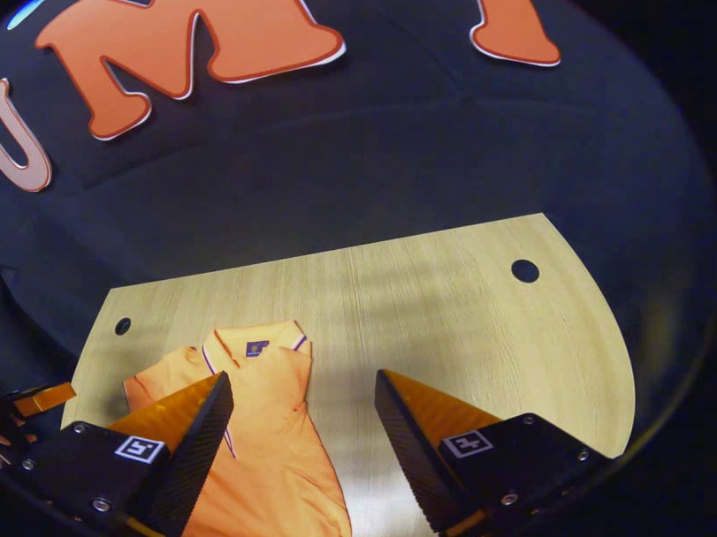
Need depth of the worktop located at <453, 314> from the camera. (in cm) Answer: 42.5 cm or so.
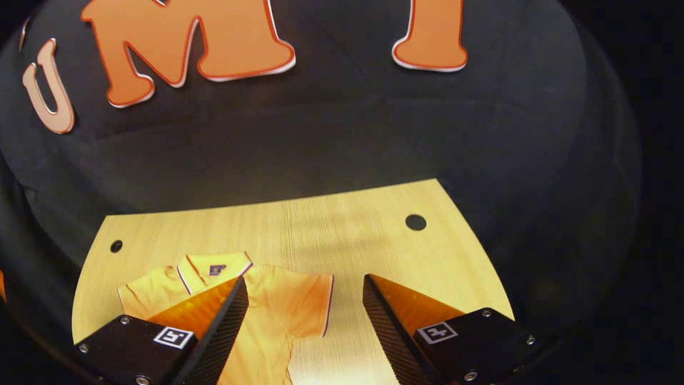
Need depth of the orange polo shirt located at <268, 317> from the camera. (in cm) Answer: 36.0 cm or so.
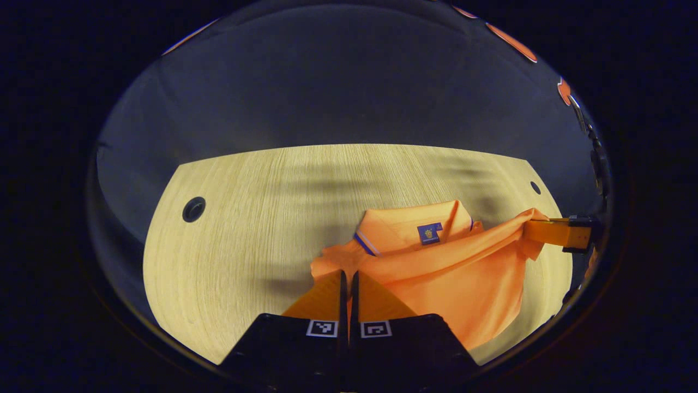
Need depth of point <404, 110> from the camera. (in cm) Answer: 24.8 cm or so.
